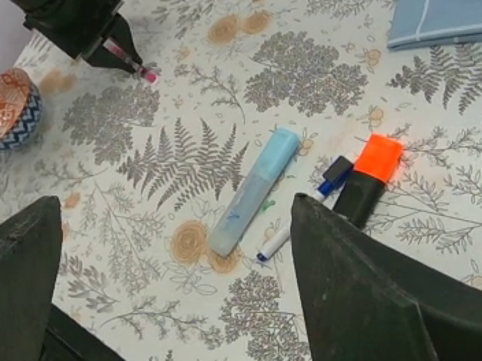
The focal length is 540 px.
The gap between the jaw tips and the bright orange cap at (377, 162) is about 28.5 cm.
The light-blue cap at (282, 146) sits 31.0 cm from the gripper's fingertips.
